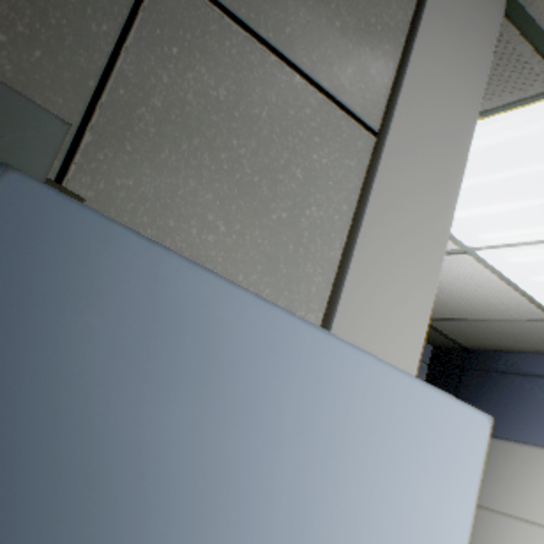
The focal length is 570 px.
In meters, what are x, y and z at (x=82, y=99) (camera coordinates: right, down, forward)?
(-0.33, -0.30, 0.94)

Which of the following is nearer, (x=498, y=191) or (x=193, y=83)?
(x=193, y=83)

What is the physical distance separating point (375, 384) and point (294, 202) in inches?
16.0

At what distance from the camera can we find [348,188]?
1.35 m

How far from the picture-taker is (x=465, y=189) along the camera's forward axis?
2.83 meters

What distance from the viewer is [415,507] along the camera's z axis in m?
1.13

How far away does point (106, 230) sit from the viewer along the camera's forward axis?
825 mm

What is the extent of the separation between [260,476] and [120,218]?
0.50 metres

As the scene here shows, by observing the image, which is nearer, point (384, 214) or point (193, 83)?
point (193, 83)

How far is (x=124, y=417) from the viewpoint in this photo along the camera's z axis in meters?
0.81

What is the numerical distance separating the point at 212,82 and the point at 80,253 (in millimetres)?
502

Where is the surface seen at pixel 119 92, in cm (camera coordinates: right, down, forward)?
(-28, -32, 98)

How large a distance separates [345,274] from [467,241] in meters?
2.20

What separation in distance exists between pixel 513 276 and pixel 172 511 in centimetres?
310

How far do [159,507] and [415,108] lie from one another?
1113mm

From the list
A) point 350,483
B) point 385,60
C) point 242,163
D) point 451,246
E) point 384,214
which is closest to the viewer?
point 350,483

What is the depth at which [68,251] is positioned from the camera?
79cm

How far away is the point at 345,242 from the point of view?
1.32m

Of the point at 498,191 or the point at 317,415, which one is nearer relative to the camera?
the point at 317,415

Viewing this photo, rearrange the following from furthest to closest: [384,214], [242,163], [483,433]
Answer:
[384,214]
[483,433]
[242,163]

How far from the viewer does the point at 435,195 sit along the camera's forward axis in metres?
1.50

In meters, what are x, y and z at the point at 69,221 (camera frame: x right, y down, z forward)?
(-0.30, -0.07, 0.79)

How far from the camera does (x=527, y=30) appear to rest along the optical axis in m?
1.92
